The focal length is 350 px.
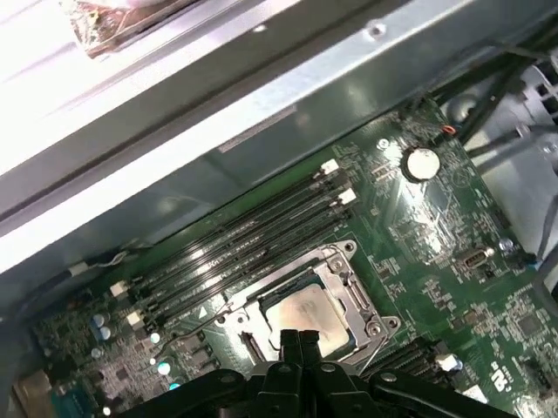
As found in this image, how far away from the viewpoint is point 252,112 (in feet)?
0.248

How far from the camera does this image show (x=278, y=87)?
0.075 metres

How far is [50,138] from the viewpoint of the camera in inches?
9.98

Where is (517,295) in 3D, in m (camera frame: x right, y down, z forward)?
(0.153, 0.053, 0.218)

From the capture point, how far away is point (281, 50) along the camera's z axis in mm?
75

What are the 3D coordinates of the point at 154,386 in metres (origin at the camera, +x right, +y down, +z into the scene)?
(-0.079, 0.113, 0.222)

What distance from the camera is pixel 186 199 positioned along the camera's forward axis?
16.1 cm

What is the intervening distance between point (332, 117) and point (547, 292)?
0.171 meters

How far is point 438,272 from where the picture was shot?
0.220m

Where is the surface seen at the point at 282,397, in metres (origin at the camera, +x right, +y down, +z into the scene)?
(0.002, 0.051, 0.094)

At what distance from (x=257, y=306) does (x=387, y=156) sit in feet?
0.414

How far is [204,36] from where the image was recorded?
253 mm

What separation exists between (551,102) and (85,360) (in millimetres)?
346

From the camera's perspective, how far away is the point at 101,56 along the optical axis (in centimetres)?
25.4

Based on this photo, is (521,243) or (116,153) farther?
(521,243)

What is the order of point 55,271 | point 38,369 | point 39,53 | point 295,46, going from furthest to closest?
point 39,53 > point 38,369 > point 55,271 > point 295,46

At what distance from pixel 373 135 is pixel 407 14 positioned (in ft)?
0.499

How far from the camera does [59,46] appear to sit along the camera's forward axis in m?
0.256

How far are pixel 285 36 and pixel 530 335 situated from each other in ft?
0.798

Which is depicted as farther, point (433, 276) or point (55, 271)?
point (433, 276)

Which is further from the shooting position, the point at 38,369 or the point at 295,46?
the point at 38,369

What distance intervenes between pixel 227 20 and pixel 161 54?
0.054 meters

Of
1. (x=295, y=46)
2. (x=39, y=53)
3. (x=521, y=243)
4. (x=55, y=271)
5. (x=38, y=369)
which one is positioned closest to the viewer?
(x=295, y=46)
